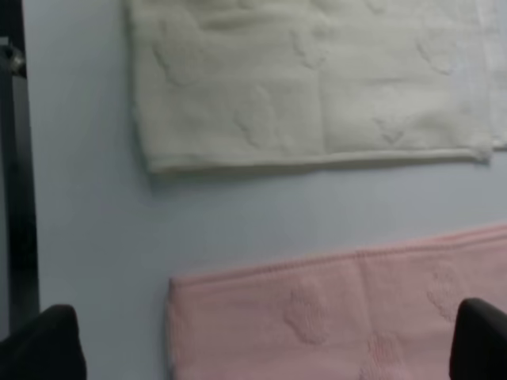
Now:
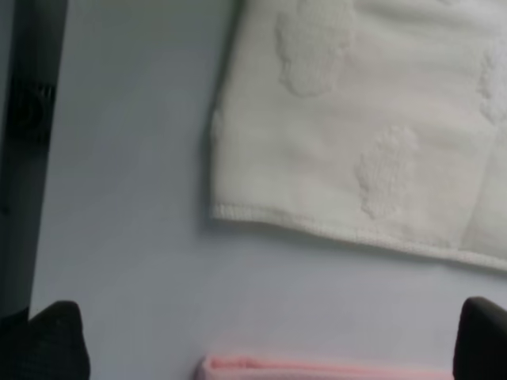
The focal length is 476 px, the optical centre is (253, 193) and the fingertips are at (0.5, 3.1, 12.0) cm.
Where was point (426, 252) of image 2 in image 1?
[304, 160]
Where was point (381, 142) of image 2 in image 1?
[246, 99]
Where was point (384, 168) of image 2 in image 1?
[253, 114]
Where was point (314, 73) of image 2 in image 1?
[187, 69]
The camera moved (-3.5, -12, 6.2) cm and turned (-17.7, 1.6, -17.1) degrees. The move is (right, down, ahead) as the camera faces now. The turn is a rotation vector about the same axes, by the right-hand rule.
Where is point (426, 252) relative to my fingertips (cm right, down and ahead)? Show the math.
Same point in image 1: (304, 160)
Lens distortion: small
Corrected for the turn = (304, 160) rotated by (17.7, -1.6, 17.1) degrees = (324, 23)
Parallax in y = 23 − 252 = -229 px
Pixels from centre = 23 − 193 = -170 px
Depth = (focal length × move down − pixels from centre × move ahead) / parallax = (476 × (-12) − (-170) × 6.2) / (-229) = (-5712 − (-1054)) / (-229) = -4658 / (-229) = 20.3 cm
Right of the camera = (x − centre x) × depth / focal length = (426 − 253) × 20.3 / 476 = 7.4 cm
Down from the camera = (y − centre y) × depth / focal length = (252 − 193) × 20.3 / 476 = 2.5 cm
From the fingertips = (right, down, depth) − fingertips = (7.4, 2.5, 20.3) − (0.5, 3.1, 12.0) = (6.9, -0.6, 8.3) cm
Would the fingertips close on that exact spot? no
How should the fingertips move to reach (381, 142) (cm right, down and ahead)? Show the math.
Same point in image 1: (246, 99)
Lens distortion: small
Corrected for the turn = (246, 99) rotated by (17.7, -1.6, 17.1) degrees = (286, -67)
Parallax in y = -67 − 142 = -209 px
Pixels from centre = -67 − 193 = -260 px
Depth = (focal length × move down − pixels from centre × move ahead) / parallax = (476 × (-12) − (-260) × 6.2) / (-209) = (-5712 − (-1612)) / (-209) = -4100 / (-209) = 19.6 cm
Right of the camera = (x − centre x) × depth / focal length = (381 − 253) × 19.6 / 476 = 5.3 cm
Down from the camera = (y − centre y) × depth / focal length = (142 − 193) × 19.6 / 476 = -2.1 cm
From the fingertips = (right, down, depth) − fingertips = (5.3, -2.1, 19.6) − (0.5, 3.1, 12.0) = (4.8, -5.2, 7.6) cm
Would the fingertips close on that exact spot? no
